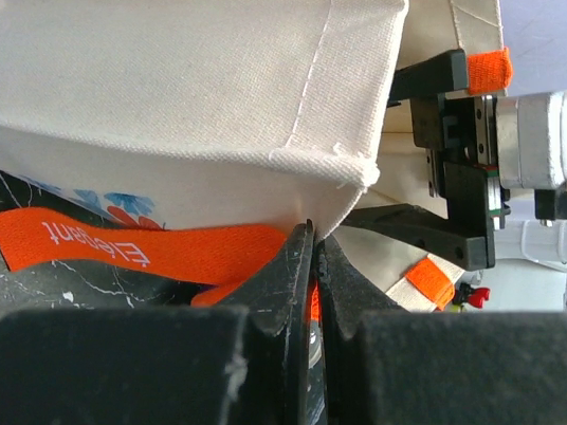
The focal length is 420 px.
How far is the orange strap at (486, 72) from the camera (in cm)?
21.5
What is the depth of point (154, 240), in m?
0.187
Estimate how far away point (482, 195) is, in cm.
23.4
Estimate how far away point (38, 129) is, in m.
0.150
